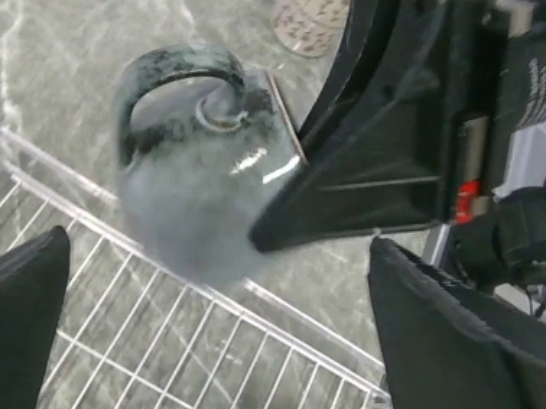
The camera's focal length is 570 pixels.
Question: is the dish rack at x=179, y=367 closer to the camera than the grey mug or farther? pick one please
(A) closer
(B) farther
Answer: (B)

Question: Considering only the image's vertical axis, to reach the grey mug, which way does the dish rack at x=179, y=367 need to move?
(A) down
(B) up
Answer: (B)

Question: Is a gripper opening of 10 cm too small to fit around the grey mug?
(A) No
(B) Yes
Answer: (A)

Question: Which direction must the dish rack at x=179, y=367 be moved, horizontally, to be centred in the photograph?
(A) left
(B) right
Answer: (B)

